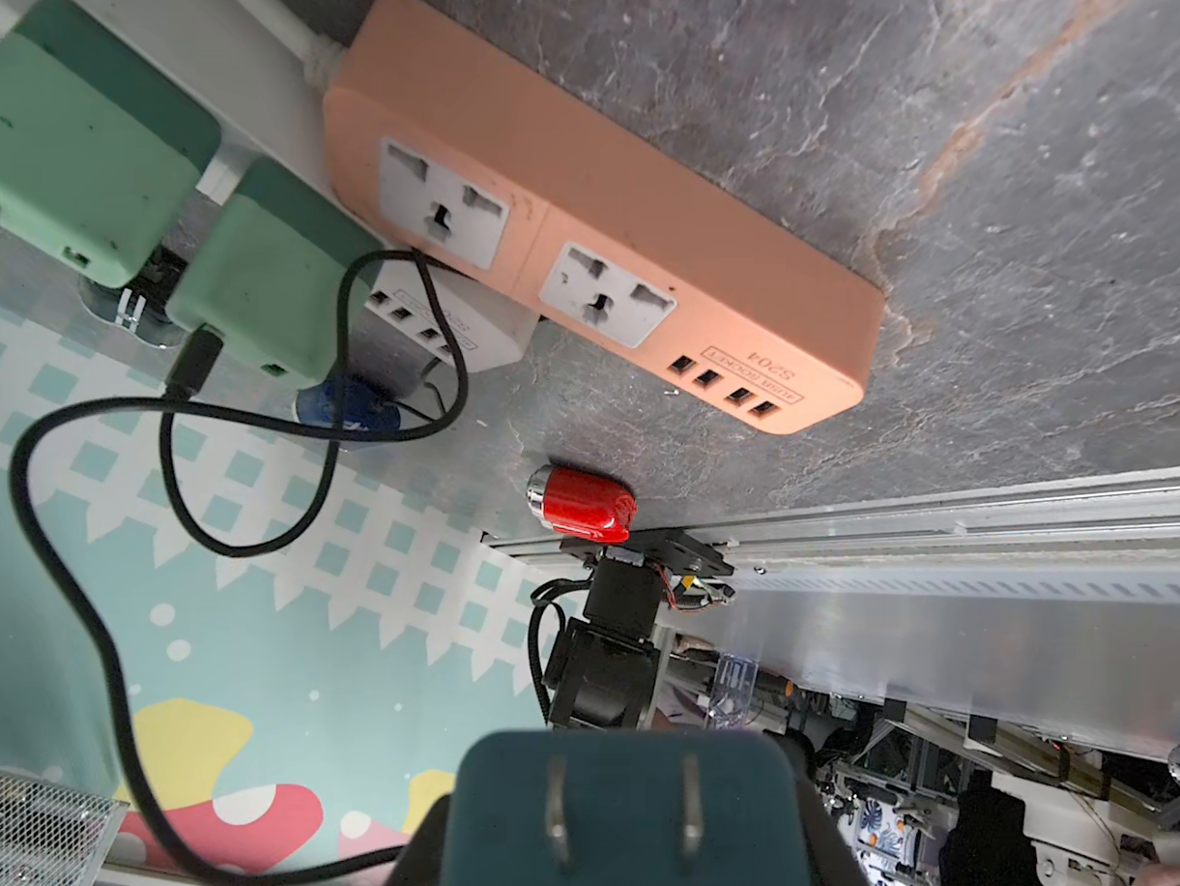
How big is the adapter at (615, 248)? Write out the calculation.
Physical span ≈ 15.7 cm
Edge pixels: (338, 76), (858, 400)
Apparent span = √((858 − 338)² + (400 − 76)²) = 613 px
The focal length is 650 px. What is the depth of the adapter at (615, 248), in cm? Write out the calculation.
Depth = focal length × physical span ÷ apparent span = 650 × 15.7 ÷ 613 = 16.6 cm
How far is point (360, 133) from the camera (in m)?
0.161
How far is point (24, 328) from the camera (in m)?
0.640
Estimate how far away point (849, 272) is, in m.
0.189
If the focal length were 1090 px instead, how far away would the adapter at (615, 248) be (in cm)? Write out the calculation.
Depth = focal length × physical span ÷ apparent span = 1090 × 15.7 ÷ 613 = 27.9 cm
